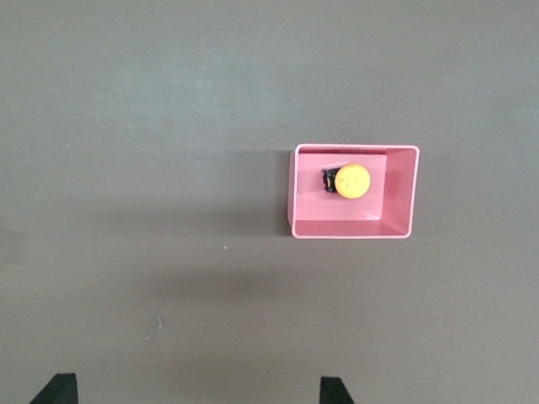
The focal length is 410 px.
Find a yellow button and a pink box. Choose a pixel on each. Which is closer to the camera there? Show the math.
Yellow button: pixel (353, 181), depth ~ 45.9 cm
Pink box: pixel (320, 214), depth ~ 55.6 cm
Depths: 45.9 < 55.6
Answer: yellow button
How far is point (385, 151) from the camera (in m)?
0.517
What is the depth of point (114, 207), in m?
0.538
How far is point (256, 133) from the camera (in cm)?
52.9
